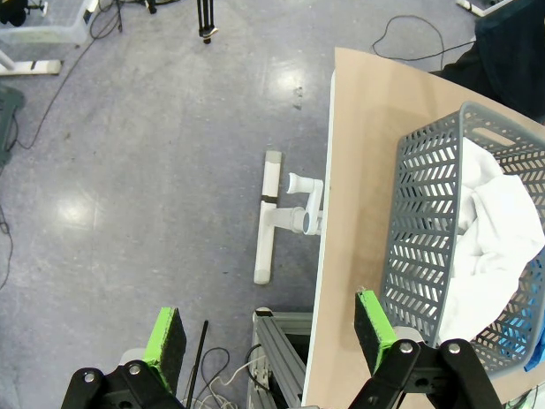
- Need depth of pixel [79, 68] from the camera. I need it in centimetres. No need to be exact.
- Approx. 109 cm.
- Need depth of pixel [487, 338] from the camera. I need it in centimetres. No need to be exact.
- Approx. 38 cm.
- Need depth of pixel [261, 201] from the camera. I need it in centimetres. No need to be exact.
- Approx. 124 cm.
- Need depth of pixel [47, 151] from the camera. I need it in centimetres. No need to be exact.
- Approx. 107 cm.
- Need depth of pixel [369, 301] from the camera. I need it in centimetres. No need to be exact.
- Approx. 12 cm.
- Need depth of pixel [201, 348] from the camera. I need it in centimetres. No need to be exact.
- Approx. 119 cm.
